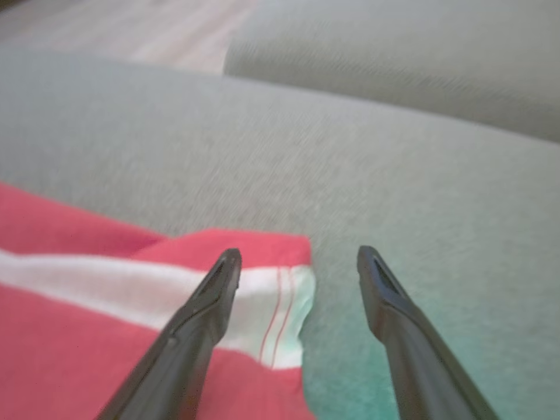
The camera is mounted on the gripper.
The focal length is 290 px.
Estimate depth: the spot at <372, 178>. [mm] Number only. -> 193
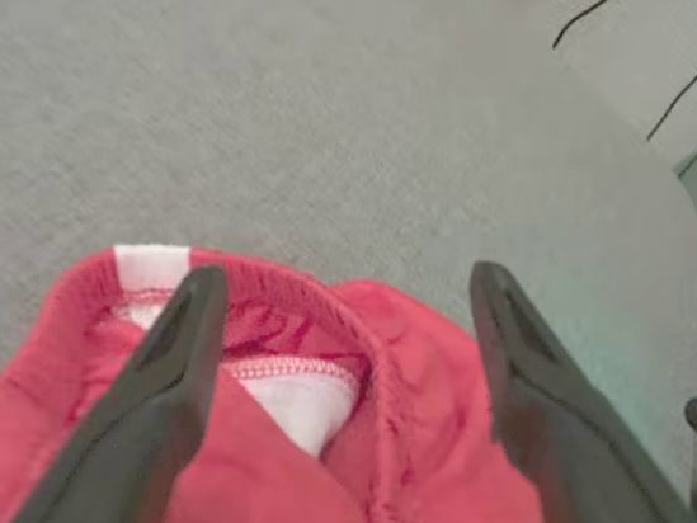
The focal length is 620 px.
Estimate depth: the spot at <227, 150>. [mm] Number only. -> 262
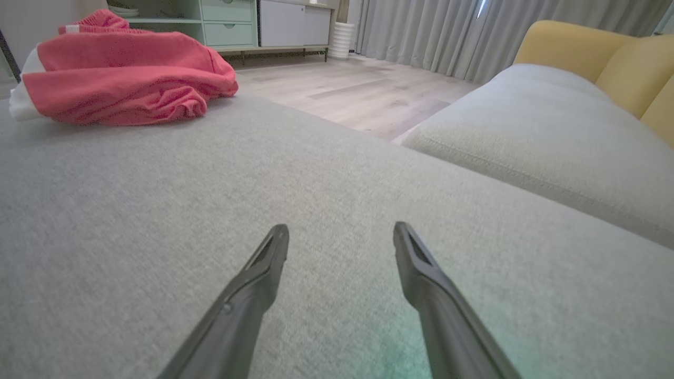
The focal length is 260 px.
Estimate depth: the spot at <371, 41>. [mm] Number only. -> 3461
